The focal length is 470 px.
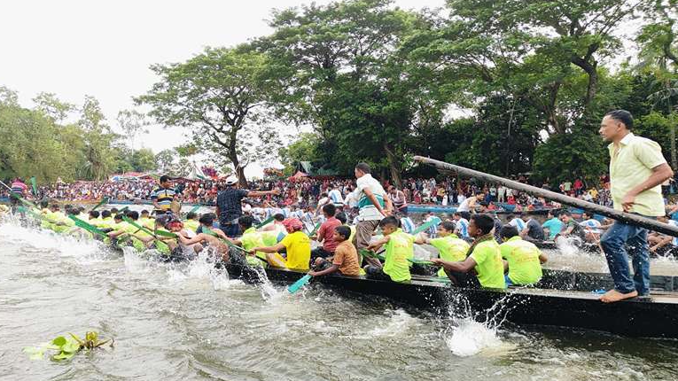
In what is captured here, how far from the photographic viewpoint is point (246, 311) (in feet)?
20.3

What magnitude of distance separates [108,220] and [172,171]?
3918 cm

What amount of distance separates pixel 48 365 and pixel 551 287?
18.6 ft

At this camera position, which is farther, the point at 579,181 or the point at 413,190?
the point at 413,190

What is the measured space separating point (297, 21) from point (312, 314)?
20.8 meters

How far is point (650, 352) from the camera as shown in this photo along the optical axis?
13.6 feet

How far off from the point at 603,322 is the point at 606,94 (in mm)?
17653

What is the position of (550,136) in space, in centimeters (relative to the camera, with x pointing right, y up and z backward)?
(824, 212, -1806)

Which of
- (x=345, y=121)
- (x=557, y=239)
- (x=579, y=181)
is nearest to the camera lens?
(x=557, y=239)

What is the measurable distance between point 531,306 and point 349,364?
1906 millimetres

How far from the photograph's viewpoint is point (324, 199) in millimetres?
14264

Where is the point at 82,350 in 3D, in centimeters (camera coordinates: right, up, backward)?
(-259, -162, -474)

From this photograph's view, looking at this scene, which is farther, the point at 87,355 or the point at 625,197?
the point at 87,355

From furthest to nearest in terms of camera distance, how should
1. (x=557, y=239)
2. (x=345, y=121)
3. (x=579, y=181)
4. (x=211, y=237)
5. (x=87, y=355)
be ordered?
1. (x=345, y=121)
2. (x=579, y=181)
3. (x=557, y=239)
4. (x=211, y=237)
5. (x=87, y=355)

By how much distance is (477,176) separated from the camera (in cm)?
396

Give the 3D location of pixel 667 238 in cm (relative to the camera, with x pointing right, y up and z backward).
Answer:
(606, -89, -853)

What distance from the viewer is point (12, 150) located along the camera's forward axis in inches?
1215

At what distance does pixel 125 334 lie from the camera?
538 centimetres

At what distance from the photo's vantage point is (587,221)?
10.5 metres

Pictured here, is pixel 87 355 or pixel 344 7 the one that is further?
pixel 344 7

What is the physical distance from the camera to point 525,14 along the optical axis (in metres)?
15.3

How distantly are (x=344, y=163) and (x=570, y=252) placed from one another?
17548mm

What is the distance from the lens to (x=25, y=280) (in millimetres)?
8671
